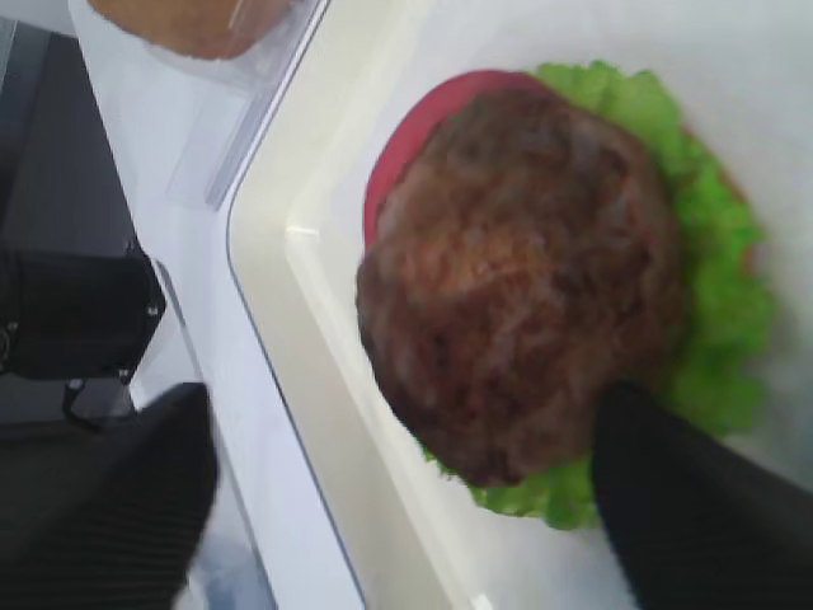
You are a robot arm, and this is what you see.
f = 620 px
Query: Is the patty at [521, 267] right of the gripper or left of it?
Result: Right, judging by the image.
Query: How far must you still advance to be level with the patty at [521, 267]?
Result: The patty at [521, 267]: 24 mm.
